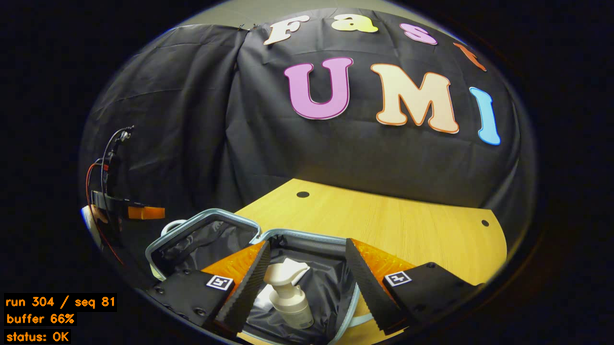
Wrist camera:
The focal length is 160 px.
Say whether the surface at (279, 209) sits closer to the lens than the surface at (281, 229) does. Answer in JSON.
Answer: {"answer": false}
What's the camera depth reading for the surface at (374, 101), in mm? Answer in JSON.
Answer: {"answer_mm": 493}
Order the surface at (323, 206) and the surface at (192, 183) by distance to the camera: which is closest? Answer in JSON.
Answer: {"answer": "surface at (323, 206)"}
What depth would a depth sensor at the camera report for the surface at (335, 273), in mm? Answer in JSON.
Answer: {"answer_mm": 260}
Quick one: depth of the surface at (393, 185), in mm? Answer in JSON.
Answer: {"answer_mm": 601}
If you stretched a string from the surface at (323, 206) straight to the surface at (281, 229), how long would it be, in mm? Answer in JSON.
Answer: {"answer_mm": 276}
